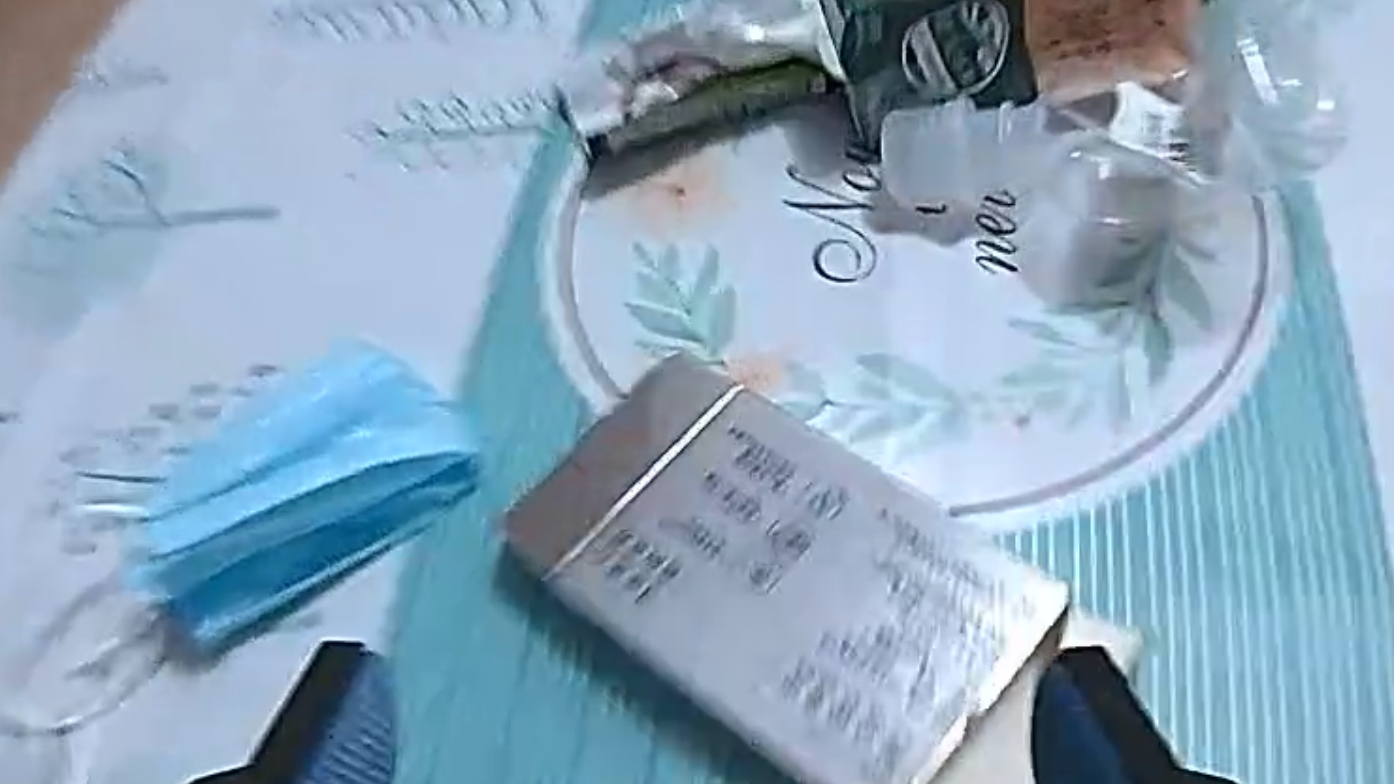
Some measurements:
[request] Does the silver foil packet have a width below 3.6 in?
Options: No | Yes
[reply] Yes
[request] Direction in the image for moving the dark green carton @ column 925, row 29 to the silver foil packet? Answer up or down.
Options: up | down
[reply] down
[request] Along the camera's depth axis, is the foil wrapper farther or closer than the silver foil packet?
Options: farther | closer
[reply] farther
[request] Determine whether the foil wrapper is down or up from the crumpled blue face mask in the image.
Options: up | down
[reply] up
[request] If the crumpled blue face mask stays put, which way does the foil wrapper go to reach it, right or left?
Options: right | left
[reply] left
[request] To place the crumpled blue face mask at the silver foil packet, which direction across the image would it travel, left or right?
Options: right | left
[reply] right
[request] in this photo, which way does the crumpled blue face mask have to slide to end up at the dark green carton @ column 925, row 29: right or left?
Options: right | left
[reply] right
